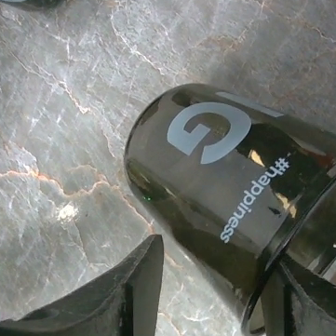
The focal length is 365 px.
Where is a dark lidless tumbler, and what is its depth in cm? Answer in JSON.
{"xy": [235, 188], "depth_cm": 11.8}
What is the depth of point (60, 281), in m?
0.267
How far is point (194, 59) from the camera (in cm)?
21.1
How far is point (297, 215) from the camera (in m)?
0.105
